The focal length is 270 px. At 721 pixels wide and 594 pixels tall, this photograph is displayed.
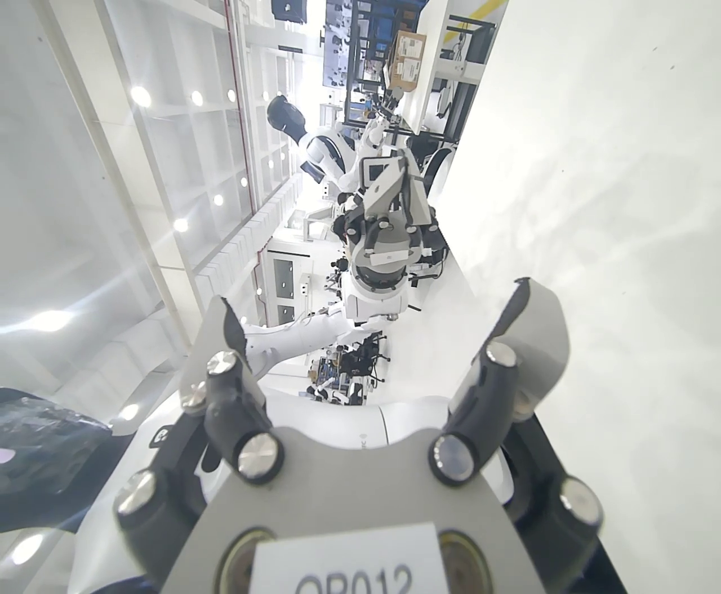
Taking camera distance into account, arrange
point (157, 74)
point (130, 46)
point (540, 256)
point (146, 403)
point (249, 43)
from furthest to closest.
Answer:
point (249, 43), point (146, 403), point (157, 74), point (130, 46), point (540, 256)

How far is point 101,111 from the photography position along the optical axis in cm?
262.8

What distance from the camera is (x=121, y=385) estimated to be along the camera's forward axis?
11.202 ft

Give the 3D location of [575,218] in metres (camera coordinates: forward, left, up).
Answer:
(0.237, -0.197, 0.060)

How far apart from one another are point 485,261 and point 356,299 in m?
0.199

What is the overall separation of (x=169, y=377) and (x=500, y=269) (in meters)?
5.598

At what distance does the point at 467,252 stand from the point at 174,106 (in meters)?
4.859

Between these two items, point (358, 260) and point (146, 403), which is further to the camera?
point (146, 403)

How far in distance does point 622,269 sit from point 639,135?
0.101m

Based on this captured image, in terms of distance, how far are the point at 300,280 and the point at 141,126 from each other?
383.1 centimetres

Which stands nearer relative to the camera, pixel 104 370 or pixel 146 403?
pixel 104 370

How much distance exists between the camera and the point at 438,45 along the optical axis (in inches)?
45.15

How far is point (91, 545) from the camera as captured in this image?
0.951 feet

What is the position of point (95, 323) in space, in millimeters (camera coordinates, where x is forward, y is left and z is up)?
(3116, 3368, -501)

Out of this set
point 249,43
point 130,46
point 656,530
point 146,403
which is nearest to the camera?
point 656,530

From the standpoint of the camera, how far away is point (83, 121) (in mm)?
2618

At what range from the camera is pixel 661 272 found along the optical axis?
0.547ft

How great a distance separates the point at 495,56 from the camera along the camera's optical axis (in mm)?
420

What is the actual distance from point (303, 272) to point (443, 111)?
4.474 meters

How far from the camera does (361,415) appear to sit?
0.466 metres

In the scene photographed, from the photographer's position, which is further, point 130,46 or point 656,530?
point 130,46

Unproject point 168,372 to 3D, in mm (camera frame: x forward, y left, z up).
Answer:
(4366, 3412, -1553)

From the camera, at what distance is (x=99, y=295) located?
3112mm
